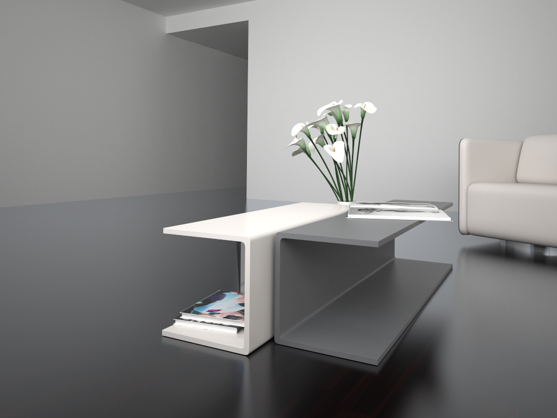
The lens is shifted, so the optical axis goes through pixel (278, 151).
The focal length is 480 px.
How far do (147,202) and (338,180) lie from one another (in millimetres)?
3556

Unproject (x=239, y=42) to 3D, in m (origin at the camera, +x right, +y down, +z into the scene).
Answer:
(-0.59, -1.65, 7.29)

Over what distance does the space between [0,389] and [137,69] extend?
5.64 m

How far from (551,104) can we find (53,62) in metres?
5.08

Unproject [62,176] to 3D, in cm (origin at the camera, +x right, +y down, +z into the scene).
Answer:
(-242, 28, 537)

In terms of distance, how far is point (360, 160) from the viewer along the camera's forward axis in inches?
209

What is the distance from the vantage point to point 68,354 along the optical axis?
1.27m

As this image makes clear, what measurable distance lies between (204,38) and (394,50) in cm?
310

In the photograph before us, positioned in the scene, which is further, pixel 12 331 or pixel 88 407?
pixel 12 331

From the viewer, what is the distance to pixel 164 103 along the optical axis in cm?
676

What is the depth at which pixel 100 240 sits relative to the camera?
2.96 m

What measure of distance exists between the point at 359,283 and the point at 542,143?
201 cm

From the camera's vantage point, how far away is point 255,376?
1150 millimetres

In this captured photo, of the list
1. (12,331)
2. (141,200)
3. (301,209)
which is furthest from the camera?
(141,200)

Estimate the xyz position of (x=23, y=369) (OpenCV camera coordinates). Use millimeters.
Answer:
(-626, 535, 1177)

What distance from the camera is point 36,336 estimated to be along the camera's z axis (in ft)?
4.57

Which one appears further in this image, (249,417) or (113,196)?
(113,196)

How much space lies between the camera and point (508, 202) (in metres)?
2.74

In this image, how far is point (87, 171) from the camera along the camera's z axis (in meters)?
5.66

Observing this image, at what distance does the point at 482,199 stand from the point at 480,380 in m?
1.91

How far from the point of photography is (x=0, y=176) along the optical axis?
477cm

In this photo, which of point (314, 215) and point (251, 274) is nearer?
point (251, 274)

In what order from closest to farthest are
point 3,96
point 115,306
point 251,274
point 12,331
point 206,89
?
1. point 251,274
2. point 12,331
3. point 115,306
4. point 3,96
5. point 206,89
